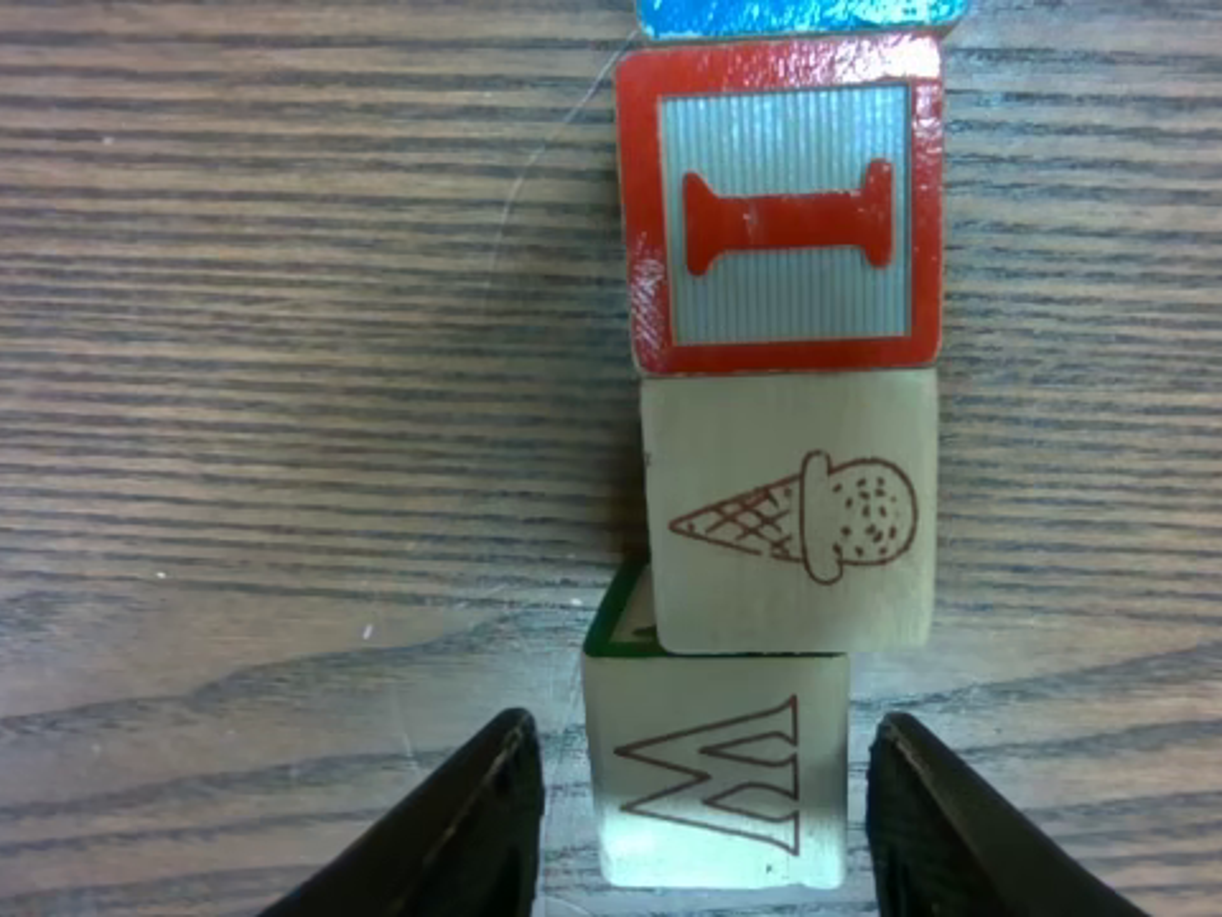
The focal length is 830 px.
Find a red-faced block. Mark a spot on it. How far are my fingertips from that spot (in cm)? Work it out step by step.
Where the fingertips would meet: pixel (698, 758), depth: about 9.5 cm
Red-faced block: pixel (777, 131), depth: about 7.5 cm
Forward = object depth - fingertip depth = 7.5 - 9.5 = -2.0 cm
Right of the fingertips: about 0.7 cm
Down from the fingertips: about -6.4 cm
Total distance = sqrt(forward^2 + right^2 + down^2) = sqrt((-2.0)^2 + 0.7^2 + (-6.4)^2) = 6.7 cm
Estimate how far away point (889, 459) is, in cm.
8.2
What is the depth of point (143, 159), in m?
0.11
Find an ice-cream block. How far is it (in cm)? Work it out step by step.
Pixel: (790, 457)
Edge pixels: (651, 519), (933, 508)
Span in pixels = sqrt((933 - 651)^2 + (519 - 508)^2) = 282 px
Physical span: about 2.9 cm
Depth = focal length * physical span / span in pixels = 830 * 2.9 / 282 = 8.5 cm
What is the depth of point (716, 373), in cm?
8.1
